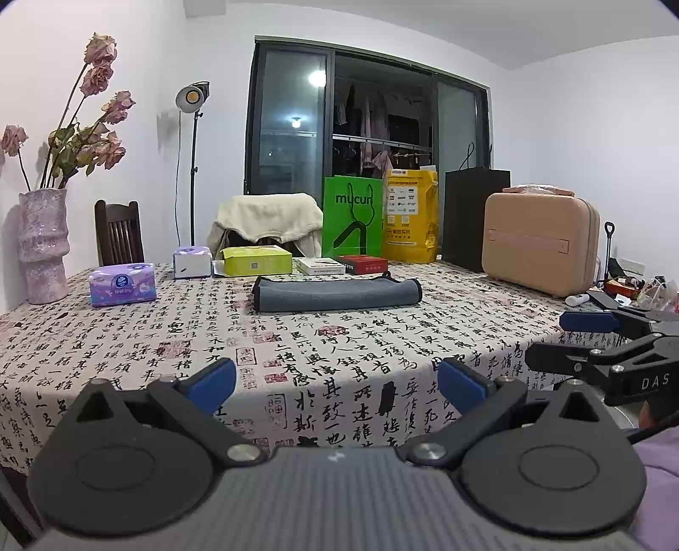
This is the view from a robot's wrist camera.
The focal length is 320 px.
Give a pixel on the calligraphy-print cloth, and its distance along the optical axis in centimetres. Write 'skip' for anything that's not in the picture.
column 339, row 360, 34.6 cm
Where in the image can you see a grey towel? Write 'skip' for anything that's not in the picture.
column 337, row 294
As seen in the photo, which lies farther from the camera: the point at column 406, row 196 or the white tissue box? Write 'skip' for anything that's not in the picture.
point at column 406, row 196
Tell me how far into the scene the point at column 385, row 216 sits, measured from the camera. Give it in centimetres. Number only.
102.4
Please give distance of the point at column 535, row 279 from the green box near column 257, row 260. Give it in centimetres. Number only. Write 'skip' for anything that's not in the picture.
68.0
